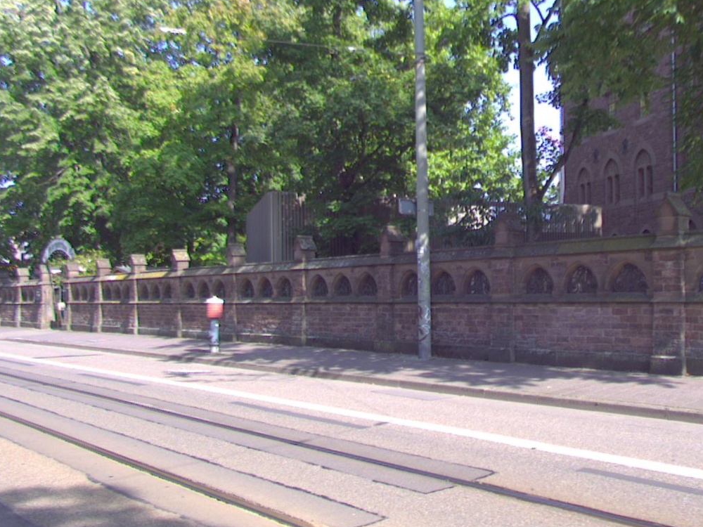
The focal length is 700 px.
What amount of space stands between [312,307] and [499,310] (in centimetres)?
640

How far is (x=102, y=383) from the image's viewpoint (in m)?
13.4

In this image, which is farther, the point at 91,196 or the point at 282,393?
the point at 91,196

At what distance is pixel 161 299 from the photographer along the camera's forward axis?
2534 centimetres

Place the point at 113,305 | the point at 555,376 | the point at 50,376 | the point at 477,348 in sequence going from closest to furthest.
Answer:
the point at 555,376 < the point at 477,348 < the point at 50,376 < the point at 113,305

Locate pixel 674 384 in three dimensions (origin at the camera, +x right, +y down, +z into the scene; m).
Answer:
(4.67, 1.70, 9.53)

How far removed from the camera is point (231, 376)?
14.3 m

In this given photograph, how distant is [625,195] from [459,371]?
26.3 meters

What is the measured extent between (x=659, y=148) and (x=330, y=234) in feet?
64.6

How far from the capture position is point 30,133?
34543mm

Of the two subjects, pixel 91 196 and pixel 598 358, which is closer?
pixel 598 358

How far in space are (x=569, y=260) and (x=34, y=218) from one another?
127ft

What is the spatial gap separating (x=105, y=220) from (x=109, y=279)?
287 inches

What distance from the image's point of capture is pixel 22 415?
9601mm

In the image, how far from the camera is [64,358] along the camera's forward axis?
20412mm

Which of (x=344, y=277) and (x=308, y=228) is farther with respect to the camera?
(x=308, y=228)

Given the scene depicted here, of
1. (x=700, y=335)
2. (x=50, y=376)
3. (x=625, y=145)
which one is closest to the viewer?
(x=700, y=335)

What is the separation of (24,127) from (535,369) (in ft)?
104

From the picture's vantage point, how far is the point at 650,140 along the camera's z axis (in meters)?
33.1

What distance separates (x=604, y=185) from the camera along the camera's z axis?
122 feet

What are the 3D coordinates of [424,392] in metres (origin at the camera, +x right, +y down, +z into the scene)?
(1.19, 2.01, 11.17)

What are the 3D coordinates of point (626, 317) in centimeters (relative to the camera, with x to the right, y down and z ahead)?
(462, 87, 1119)

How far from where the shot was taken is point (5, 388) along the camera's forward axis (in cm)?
1286
